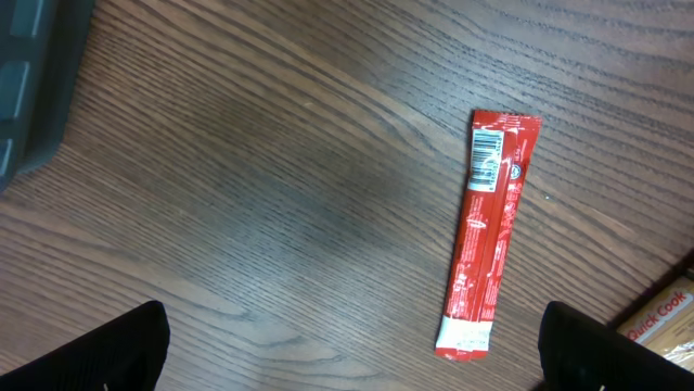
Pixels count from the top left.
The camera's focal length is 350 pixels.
Query: What is the current distance between the fingertips and the slim red sachet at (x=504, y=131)?
Result: 14.2 cm
